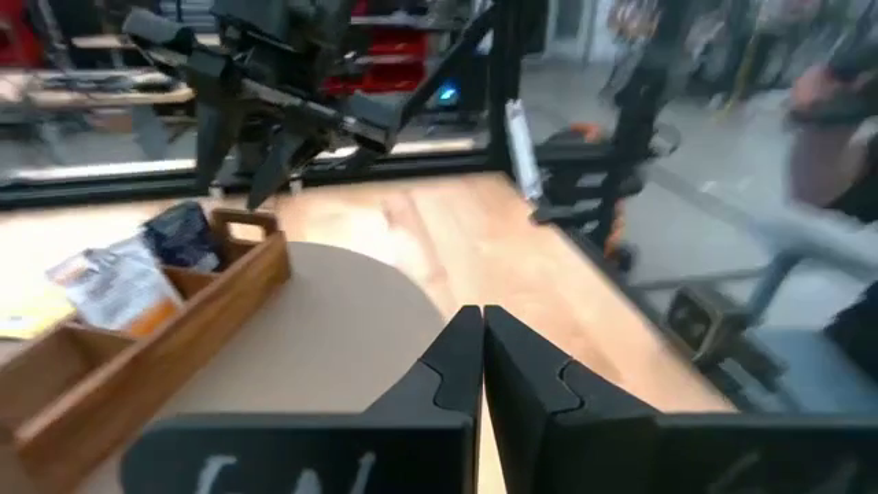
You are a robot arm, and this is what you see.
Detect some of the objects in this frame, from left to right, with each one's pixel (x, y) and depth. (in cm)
yellow packet: [48, 305]; 38.6 cm
wooden box: [76, 393]; 24.3 cm
yellow packet: [121, 286]; 31.9 cm
black snack bag: [180, 236]; 37.9 cm
round beige mat: [346, 325]; 37.2 cm

